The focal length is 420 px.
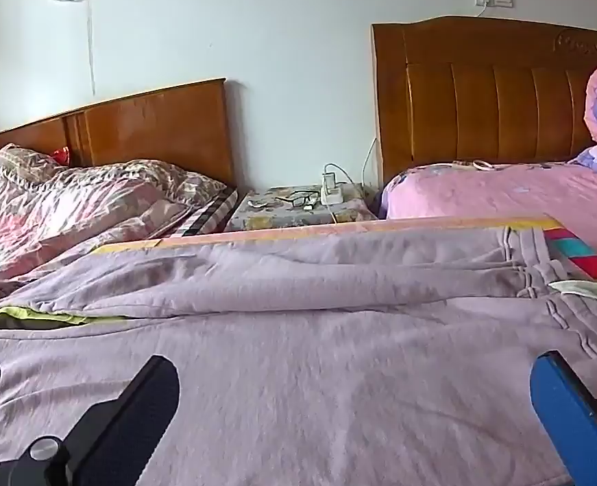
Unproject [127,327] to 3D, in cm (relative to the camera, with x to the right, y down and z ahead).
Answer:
(-20.4, 9.8, 46.3)

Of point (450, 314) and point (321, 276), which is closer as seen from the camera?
point (450, 314)

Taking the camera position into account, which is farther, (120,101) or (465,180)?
(120,101)

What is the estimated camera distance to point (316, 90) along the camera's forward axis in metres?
1.703

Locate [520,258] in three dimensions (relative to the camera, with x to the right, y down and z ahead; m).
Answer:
(0.289, 0.021, 0.498)

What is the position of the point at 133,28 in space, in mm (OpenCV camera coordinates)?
(-785, -962, 1651)

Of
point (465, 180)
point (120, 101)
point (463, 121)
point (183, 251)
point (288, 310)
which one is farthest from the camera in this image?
point (120, 101)

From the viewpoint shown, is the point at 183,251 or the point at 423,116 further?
the point at 423,116

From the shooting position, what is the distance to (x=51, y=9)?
161.8 centimetres

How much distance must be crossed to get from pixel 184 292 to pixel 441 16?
1619mm

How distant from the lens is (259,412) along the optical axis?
32.7cm

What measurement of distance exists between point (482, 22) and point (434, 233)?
134.8 centimetres

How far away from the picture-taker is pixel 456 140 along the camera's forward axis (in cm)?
155.0

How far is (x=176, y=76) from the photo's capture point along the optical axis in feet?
5.658

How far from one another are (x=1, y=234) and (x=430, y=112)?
1827 millimetres

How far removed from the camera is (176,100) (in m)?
1.721

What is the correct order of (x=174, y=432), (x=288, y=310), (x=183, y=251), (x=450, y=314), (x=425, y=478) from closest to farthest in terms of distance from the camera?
(x=425, y=478) → (x=174, y=432) → (x=450, y=314) → (x=288, y=310) → (x=183, y=251)

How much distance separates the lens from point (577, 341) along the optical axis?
1.052ft

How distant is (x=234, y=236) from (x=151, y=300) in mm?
255

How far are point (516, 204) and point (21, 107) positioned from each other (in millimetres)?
2313

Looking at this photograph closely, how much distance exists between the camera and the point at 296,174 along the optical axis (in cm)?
184.6

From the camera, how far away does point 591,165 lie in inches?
53.19

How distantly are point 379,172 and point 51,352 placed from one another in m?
1.513
